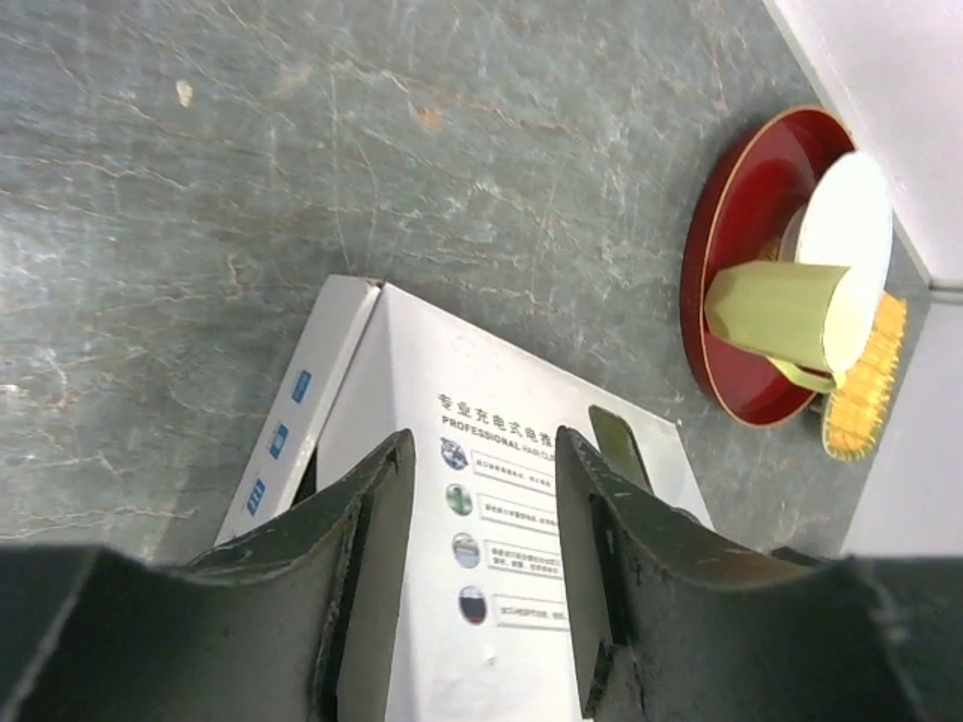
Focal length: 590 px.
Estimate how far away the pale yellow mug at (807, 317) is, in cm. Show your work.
Real span ≈ 12.5 cm
Opposite edges: (719, 273), (864, 345)
Span in the image = √((864 - 719)² + (345 - 273)²) = 162 px
Distance from the camera = focal length · real span / span in the image = 590 · 12.5 / 162 = 45.5 cm
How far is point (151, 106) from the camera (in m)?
0.26
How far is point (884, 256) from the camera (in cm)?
63.0
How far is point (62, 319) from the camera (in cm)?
25.3
